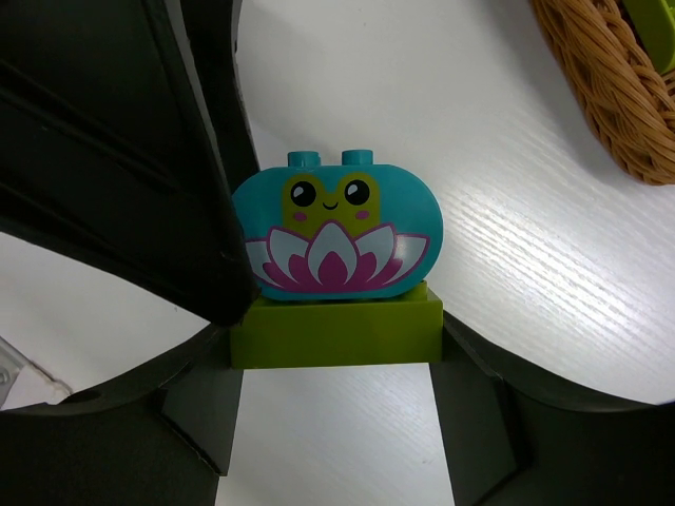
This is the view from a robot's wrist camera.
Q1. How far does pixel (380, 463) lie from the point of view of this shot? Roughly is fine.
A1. Close to 26 centimeters.

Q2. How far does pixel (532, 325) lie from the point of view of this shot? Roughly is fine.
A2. Close to 23 centimeters.

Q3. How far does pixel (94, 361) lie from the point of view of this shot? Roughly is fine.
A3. Close to 29 centimeters.

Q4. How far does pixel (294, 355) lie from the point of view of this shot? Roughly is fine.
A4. Close to 12 centimeters.

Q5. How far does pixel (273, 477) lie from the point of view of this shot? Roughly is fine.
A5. Close to 27 centimeters.

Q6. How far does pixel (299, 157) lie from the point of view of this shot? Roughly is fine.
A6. Close to 12 centimeters.

